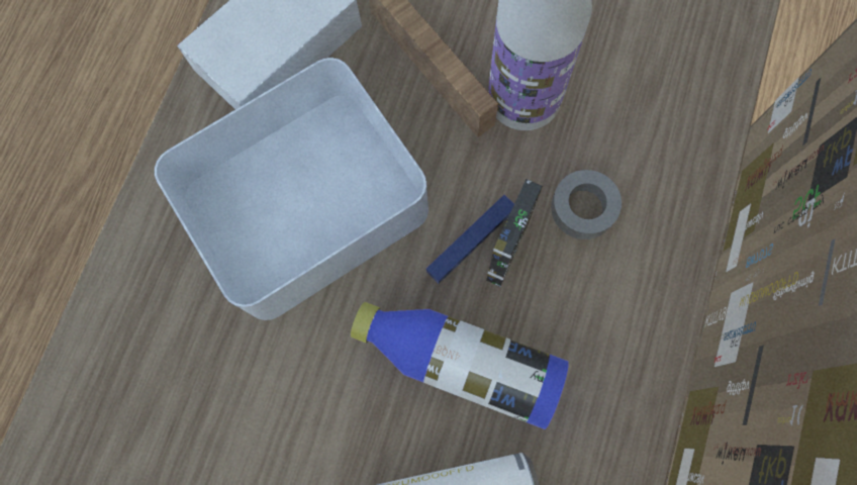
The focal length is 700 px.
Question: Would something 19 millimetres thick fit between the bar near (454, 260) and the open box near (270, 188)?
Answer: Yes

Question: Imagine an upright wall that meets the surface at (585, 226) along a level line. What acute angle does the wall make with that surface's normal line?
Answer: 1°

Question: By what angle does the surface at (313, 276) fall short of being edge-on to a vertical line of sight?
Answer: 0°

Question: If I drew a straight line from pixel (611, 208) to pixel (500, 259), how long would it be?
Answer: 135 millimetres

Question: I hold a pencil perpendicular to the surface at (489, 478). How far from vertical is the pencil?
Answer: 36°

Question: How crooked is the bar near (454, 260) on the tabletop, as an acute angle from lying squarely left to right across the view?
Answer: 44°

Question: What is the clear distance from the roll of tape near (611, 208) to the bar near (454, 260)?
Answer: 31 millimetres

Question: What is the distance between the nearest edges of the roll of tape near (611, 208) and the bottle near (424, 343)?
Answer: 106 millimetres

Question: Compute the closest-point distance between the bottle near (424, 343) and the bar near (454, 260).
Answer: 29 millimetres

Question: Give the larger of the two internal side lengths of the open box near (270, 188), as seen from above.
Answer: 175 millimetres

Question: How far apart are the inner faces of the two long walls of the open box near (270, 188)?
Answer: 144 millimetres

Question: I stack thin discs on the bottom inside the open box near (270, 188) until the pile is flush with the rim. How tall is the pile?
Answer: 63 millimetres

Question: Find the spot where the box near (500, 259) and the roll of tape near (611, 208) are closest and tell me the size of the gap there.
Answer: 24 millimetres

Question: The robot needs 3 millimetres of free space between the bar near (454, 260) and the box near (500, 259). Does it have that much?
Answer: Yes

